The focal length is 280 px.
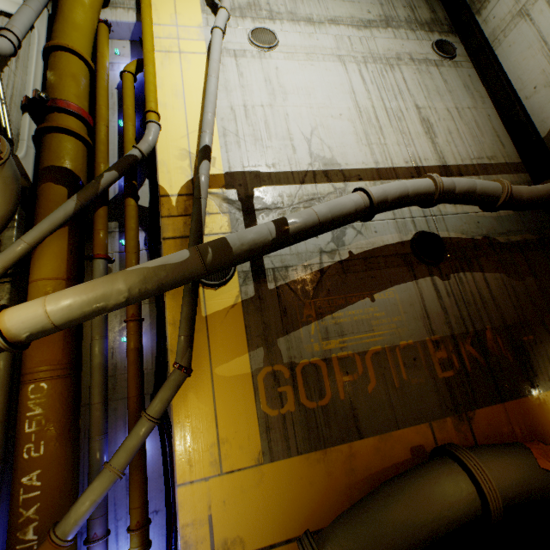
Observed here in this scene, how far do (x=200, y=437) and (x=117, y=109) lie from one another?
7.28 meters

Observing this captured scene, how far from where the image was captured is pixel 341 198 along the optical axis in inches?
186

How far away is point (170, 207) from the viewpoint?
5441mm

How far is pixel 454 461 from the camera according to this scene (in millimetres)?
3834

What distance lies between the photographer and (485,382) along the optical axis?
17.6 feet

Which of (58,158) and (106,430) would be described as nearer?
(106,430)

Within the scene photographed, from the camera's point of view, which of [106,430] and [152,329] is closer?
[106,430]

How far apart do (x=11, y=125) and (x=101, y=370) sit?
4651mm

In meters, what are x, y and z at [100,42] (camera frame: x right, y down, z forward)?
(-4.13, -5.49, 6.50)

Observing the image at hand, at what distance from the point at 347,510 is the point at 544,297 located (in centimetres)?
631

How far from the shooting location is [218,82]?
21.8 feet

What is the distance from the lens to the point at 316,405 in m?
4.73

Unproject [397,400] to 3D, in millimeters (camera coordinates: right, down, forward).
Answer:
(2218, 2265, 4980)

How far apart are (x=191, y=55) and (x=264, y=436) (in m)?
8.58

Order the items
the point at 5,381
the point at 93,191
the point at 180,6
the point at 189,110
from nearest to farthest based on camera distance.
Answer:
the point at 5,381
the point at 93,191
the point at 189,110
the point at 180,6

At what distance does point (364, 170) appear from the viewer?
6.53 m

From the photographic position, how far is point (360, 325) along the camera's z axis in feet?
17.4

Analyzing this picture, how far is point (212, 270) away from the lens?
13.4 feet

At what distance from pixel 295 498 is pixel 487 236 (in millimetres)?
6801

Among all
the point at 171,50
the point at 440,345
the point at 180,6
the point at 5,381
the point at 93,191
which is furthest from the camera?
the point at 180,6

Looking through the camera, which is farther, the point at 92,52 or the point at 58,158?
the point at 92,52

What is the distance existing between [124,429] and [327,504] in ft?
11.5

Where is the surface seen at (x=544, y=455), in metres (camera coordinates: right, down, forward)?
(3.91, 2.63, 4.00)
